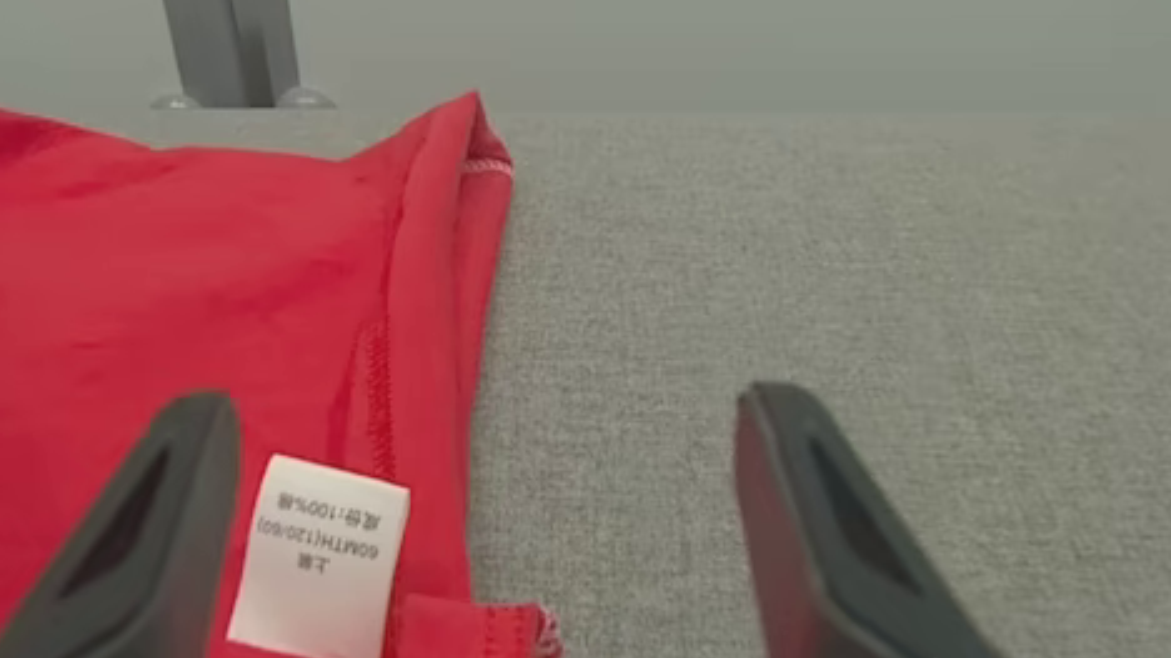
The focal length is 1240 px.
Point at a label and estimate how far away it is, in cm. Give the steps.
Position in the image: (324, 559)
Endpoints: (302, 656), (341, 472)
Size in the image = sqrt((341 - 302)^2 + (656 - 472)^2) = 188 px
True size ≈ 2.9 cm
Depth = focal length * true size / size in the image = 1240 * 2.9 / 188 = 19.1 cm
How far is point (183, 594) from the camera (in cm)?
8.6
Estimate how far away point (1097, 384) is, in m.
0.270
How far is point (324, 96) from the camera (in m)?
0.739
